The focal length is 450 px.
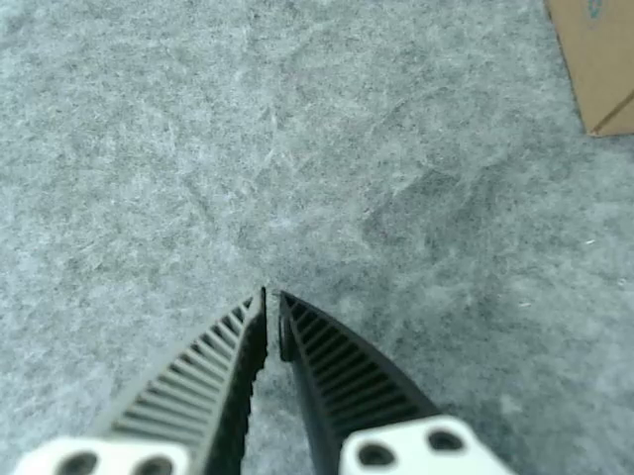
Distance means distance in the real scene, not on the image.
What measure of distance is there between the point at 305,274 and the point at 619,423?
0.355 ft

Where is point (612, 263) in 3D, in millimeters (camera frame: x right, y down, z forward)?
(100, 8, 151)

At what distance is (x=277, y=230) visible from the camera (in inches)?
6.29

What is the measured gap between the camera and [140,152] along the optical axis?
0.17 metres

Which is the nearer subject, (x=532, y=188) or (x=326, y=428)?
(x=326, y=428)

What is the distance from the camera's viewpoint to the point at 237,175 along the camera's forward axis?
0.548ft

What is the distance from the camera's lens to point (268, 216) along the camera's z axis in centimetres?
16.2

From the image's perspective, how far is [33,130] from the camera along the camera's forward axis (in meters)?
0.18

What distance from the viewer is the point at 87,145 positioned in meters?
0.17

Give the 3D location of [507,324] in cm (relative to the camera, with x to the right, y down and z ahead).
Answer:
(6.3, 2.7, 14.7)

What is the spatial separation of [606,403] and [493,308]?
43 millimetres

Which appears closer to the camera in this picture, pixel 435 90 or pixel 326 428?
pixel 326 428

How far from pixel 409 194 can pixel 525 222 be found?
0.04 metres

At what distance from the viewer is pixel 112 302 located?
15.7cm

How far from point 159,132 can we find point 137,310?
2.72 inches

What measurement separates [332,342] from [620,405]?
0.10m

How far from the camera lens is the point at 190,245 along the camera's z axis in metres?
0.16

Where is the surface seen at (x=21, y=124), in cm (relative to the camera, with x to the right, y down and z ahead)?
(-11.7, -4.6, 17.8)

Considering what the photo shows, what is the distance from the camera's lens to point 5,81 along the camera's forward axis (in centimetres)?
18.4

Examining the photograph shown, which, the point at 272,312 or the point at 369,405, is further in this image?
the point at 272,312

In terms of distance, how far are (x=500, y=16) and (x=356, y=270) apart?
0.12 m
